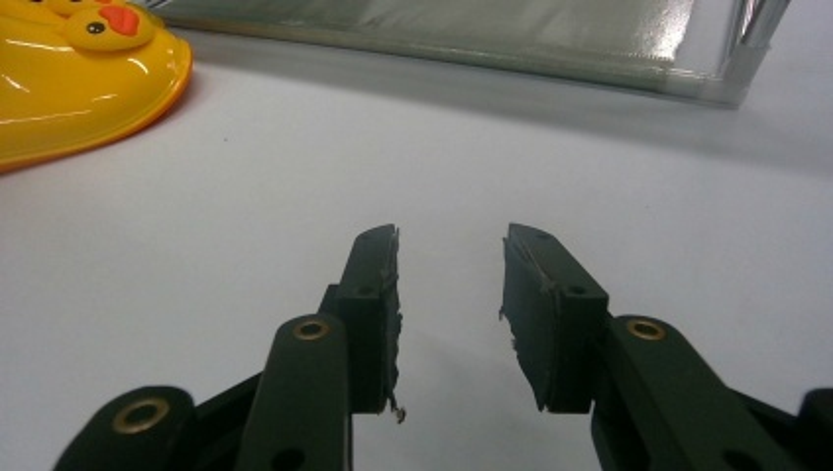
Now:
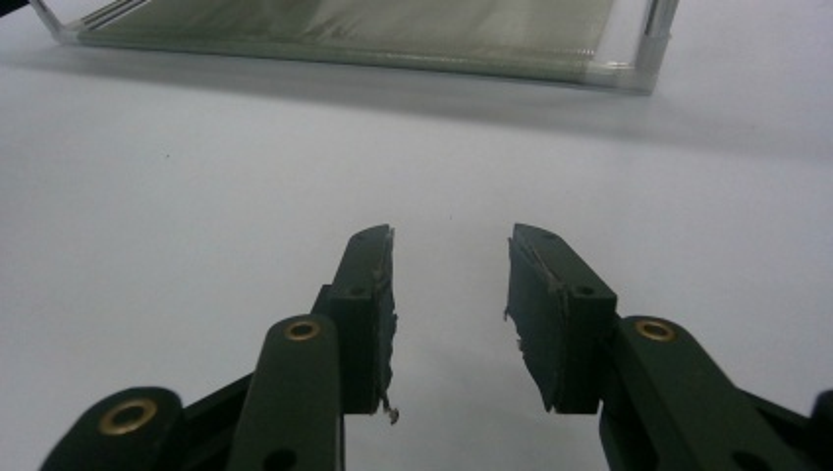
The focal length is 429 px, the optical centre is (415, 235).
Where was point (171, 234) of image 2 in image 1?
[230, 219]
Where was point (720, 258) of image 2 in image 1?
[822, 292]
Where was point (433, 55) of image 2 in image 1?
[500, 53]
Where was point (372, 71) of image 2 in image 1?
[435, 66]
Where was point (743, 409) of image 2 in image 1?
on the gripper
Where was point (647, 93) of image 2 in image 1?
[733, 106]
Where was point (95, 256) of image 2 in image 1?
[154, 235]
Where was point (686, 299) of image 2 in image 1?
[783, 334]
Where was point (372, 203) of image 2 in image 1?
[436, 203]
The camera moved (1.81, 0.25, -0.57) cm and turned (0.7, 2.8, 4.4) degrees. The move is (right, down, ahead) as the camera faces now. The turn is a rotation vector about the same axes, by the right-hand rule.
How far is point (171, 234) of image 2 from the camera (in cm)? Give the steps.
Match in image 1: (230, 219)
Lens distortion: small
Without the rotation = (230, 219) rotated by (-0.7, -2.8, -4.4) degrees = (204, 239)
Parallax in x = 204 - 171 = 33 px
Pixels from centre = 204 - 415 = -211 px
Depth = (focal length * move right - pixels from centre * move ahead) / parallax = (429 * 1.81 - (-211) * (-0.57)) / 33 = (776.49 - 120.27) / 33 = 656.22 / 33 = 19.9 cm
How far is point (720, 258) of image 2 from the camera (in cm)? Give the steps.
Match in image 1: (822, 292)
Lens distortion: small
Without the rotation = (822, 292) rotated by (-0.7, -2.8, -4.4) degrees = (788, 265)
Parallax in x = 788 - 720 = 68 px
Pixels from centre = 788 - 415 = 373 px
Depth = (focal length * move right - pixels from centre * move ahead) / parallax = (429 * 1.81 - 373 * (-0.57)) / 68 = (776.49 - (-212.61)) / 68 = 989.1 / 68 = 14.5 cm
